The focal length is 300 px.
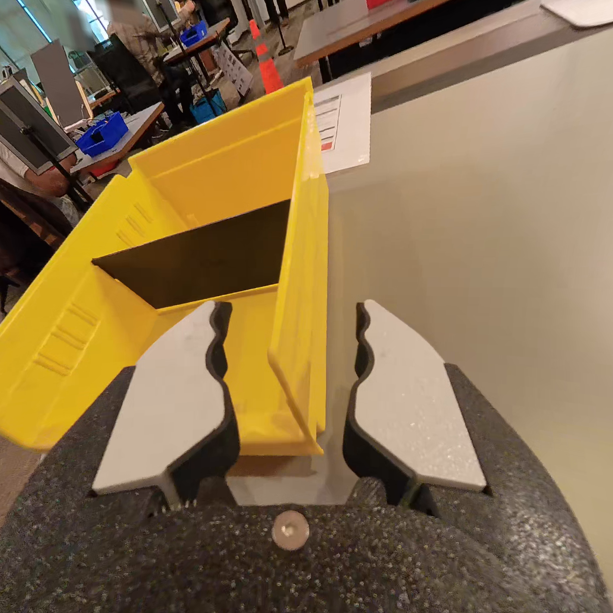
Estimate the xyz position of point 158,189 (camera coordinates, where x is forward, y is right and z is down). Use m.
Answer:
(0.352, -0.174, -0.134)

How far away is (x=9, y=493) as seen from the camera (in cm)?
127.9

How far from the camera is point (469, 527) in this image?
53 millimetres

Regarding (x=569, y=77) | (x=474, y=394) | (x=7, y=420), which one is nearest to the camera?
(x=474, y=394)

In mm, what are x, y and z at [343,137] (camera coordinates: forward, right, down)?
(421, 47, -224)

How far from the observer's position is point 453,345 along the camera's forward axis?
19.4cm

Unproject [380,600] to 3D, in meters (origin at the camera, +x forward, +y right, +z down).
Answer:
(0.040, 0.010, 0.042)

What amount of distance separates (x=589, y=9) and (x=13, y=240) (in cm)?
220.2

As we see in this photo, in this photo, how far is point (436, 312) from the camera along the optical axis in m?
0.213

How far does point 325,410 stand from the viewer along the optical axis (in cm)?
18.5

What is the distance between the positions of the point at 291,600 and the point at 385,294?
0.697 ft

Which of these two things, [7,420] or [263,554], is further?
[7,420]

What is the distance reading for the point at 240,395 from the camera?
219 millimetres

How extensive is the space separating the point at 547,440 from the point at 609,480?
0.024m

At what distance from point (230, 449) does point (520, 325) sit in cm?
19.1

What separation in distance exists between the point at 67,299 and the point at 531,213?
14.44 inches

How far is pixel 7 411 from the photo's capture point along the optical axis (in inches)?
7.07

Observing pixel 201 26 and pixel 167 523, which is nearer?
pixel 167 523

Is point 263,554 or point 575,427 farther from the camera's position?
point 575,427

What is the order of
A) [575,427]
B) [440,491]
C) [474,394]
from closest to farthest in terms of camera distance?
[440,491]
[474,394]
[575,427]

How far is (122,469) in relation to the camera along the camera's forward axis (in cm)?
5.8

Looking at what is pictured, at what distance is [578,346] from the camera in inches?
6.77
